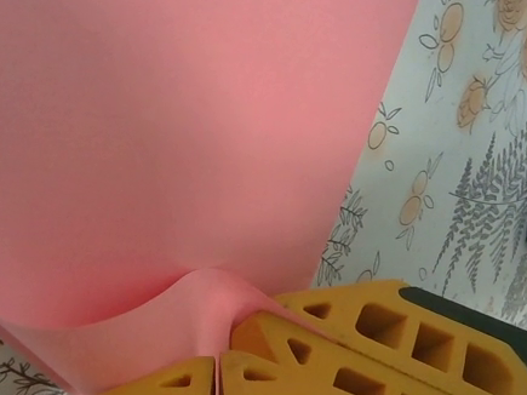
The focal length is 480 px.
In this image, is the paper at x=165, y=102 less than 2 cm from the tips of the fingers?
No.

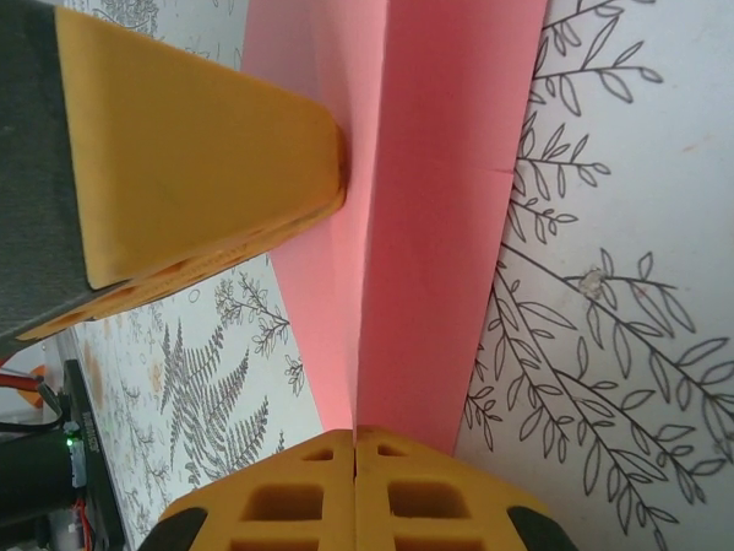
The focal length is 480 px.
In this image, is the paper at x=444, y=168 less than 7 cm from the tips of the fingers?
Yes.

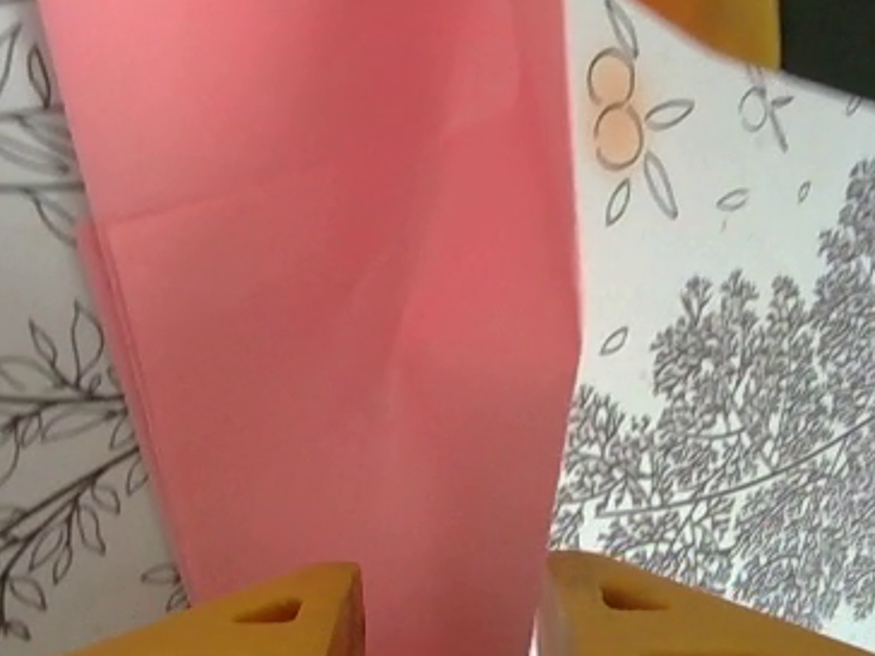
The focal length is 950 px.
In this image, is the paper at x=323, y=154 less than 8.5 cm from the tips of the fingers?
Yes.

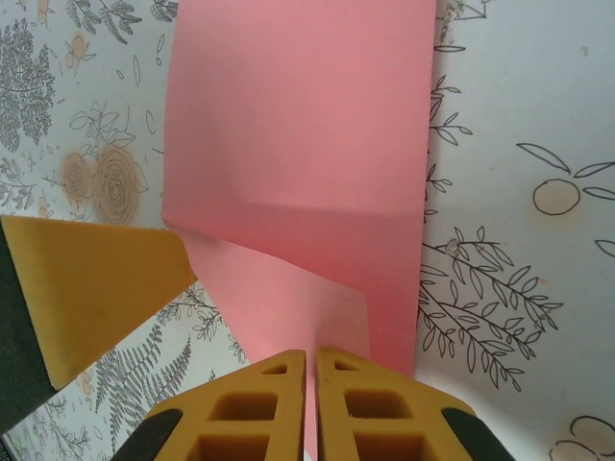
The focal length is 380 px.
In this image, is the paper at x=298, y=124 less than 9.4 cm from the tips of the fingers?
Yes.

